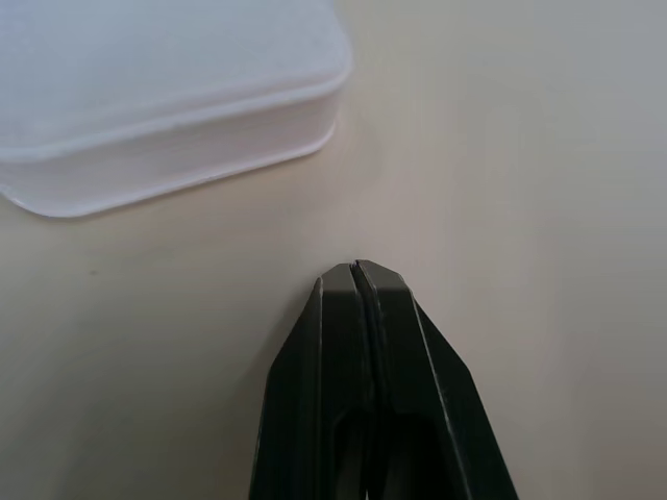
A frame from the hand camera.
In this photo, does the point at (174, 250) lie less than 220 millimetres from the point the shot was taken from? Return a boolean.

True

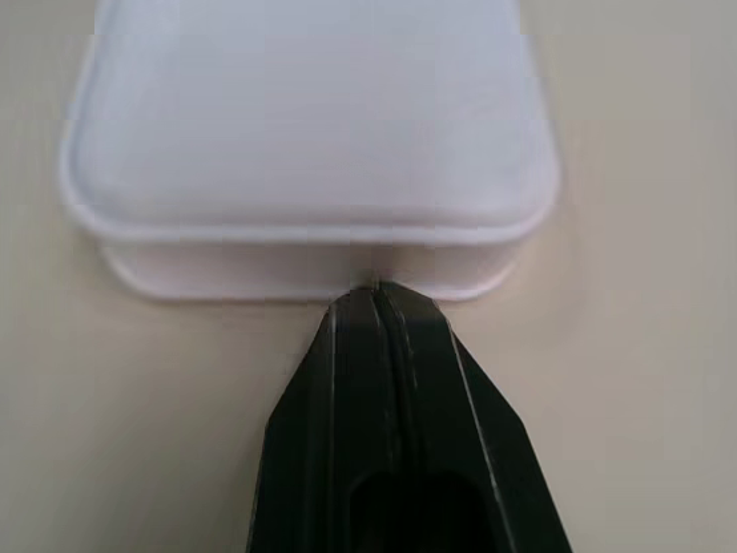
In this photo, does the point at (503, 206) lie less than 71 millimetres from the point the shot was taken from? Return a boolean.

False

